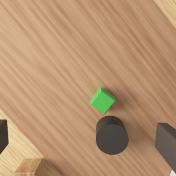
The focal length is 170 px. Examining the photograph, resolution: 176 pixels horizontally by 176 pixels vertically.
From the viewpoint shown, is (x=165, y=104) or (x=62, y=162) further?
(x=62, y=162)

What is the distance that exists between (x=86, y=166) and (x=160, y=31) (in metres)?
0.22

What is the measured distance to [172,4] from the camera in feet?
0.73

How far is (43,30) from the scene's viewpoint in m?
0.23

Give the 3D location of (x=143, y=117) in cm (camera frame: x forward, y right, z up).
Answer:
(25.0, 7.8, -4.1)

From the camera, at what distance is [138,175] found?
0.27 metres

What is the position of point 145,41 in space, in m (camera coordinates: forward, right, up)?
(0.232, 0.075, 0.060)

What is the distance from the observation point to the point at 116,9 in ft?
0.74

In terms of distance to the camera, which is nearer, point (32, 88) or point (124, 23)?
point (124, 23)

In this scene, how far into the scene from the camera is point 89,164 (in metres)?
0.27

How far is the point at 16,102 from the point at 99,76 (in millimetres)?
128

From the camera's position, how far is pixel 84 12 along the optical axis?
0.23 metres

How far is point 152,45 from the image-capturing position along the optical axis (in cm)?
23.2

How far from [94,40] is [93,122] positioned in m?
0.12

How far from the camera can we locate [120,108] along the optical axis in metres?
0.25

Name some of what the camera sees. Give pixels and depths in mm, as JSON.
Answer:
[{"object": "cylinder", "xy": [111, 135], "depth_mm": 221}, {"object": "cube", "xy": [102, 100], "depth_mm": 224}]

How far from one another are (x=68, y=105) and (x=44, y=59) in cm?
7.4

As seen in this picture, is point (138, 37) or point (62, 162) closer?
point (138, 37)
